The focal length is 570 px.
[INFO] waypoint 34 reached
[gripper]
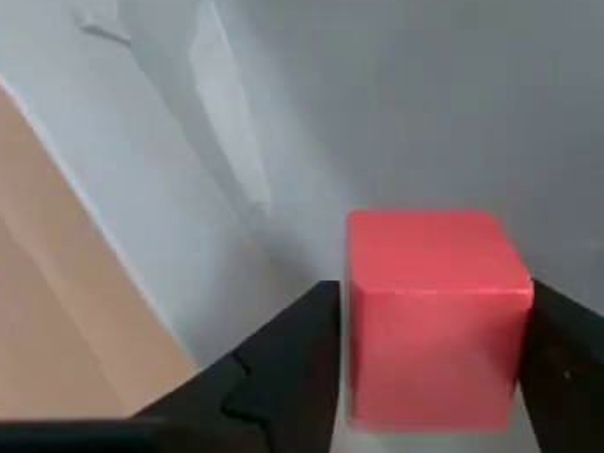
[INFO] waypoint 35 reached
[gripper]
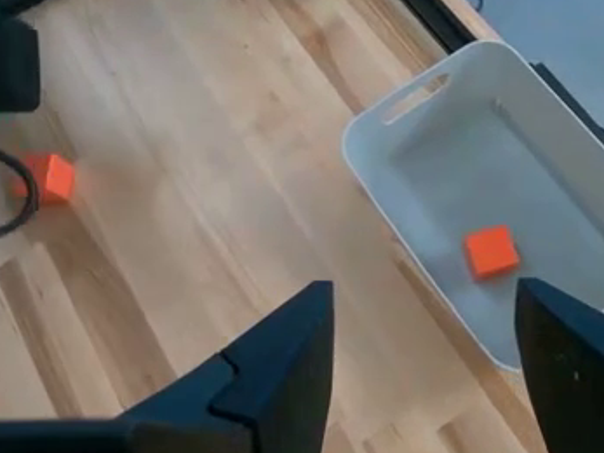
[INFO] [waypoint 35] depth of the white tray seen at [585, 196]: 399 millimeters
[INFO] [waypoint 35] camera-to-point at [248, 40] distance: 511 millimeters
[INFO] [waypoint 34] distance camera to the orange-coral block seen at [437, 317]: 89 millimeters
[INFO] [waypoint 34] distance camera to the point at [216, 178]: 162 millimeters
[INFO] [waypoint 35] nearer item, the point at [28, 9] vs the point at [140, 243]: the point at [140, 243]
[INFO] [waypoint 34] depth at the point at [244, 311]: 167 millimeters
